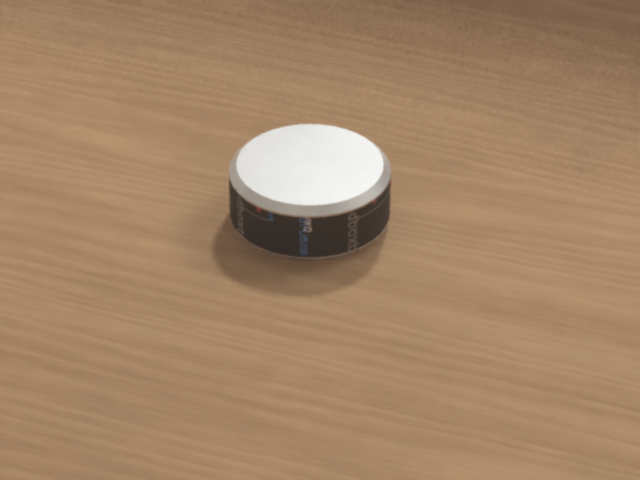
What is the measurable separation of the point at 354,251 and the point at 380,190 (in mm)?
35

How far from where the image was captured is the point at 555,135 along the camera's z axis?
1.256 m

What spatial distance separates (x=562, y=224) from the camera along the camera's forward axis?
46.63 inches

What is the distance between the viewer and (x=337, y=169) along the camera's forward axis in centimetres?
116.4

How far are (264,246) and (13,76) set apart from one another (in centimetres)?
23.6

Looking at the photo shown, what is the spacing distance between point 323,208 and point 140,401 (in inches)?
5.79

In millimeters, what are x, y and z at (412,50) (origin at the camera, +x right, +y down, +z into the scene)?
(55, -113, 1332)

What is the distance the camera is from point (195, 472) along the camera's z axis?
102.2 centimetres

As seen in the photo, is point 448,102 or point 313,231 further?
point 448,102

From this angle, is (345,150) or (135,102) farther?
(135,102)

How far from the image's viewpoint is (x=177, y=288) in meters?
1.137

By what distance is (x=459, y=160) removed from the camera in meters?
1.235

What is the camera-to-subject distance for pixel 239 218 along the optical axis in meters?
1.162

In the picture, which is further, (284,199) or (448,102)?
(448,102)

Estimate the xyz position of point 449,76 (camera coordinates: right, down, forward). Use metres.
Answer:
(0.076, -0.096, 1.308)

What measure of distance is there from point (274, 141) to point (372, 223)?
7.3 cm

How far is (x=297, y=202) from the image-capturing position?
3.736 feet

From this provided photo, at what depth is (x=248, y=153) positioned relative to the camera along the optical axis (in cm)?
117.6

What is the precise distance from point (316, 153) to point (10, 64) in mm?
237

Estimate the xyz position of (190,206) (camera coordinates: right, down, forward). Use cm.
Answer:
(-6.9, -1.8, 119.8)

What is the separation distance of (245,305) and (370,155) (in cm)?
11.2
